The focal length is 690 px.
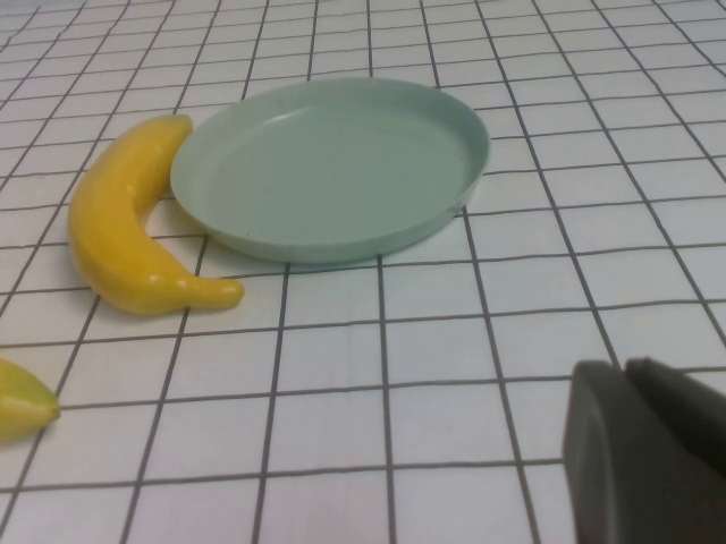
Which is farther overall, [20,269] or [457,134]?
[457,134]

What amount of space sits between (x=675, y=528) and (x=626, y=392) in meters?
0.034

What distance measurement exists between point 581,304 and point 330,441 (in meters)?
0.137

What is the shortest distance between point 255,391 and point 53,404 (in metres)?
0.083

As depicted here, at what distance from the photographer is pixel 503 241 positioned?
0.367 m

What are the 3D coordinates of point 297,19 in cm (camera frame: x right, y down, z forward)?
(-6.2, -26.2, 67.7)

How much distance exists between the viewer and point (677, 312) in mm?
315

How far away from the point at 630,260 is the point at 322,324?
15.7cm

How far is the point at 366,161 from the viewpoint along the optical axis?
1.426 ft

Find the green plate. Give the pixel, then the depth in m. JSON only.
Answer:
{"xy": [330, 170], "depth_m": 0.430}

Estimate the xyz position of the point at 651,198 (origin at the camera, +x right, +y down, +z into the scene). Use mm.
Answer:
(162, -49, 386)

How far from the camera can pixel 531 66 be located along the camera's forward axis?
54.1cm

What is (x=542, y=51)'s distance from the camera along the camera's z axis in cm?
56.0

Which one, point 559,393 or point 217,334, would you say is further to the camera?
point 217,334

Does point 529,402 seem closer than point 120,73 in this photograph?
Yes

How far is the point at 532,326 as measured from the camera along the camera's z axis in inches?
12.44

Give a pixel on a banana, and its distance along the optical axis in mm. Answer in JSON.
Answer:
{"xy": [119, 238], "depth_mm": 346}

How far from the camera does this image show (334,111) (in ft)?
1.589

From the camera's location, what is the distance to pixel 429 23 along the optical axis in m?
0.633
